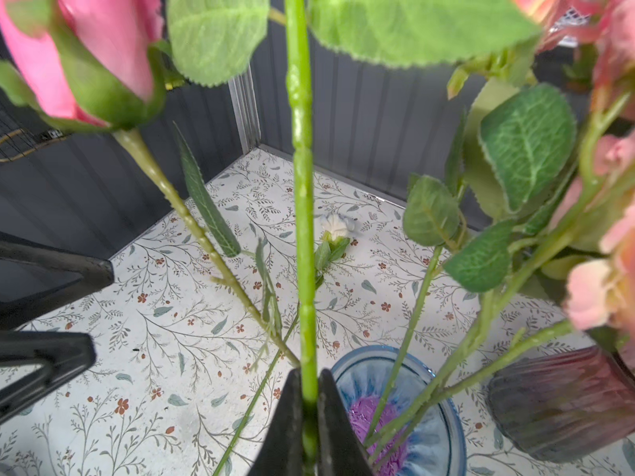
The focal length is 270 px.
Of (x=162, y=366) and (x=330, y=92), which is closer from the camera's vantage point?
(x=162, y=366)

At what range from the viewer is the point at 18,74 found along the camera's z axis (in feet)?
0.263

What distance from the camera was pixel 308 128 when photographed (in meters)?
0.061

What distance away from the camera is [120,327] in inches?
17.59

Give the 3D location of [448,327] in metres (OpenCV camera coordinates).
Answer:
(0.219, 0.140, 0.458)

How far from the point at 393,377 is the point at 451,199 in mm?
138

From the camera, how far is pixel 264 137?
79.8 centimetres

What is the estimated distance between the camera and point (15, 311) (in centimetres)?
14.7

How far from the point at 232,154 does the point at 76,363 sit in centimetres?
75.5

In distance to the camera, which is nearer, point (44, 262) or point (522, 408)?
point (44, 262)

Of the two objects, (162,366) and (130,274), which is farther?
(130,274)

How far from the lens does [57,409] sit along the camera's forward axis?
1.226 ft

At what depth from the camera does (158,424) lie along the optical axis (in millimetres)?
367

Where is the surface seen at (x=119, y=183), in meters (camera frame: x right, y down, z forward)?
(-0.413, -0.107, 0.544)

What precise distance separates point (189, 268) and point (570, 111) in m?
0.553

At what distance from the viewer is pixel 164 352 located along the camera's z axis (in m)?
0.424

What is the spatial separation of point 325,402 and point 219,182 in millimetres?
673
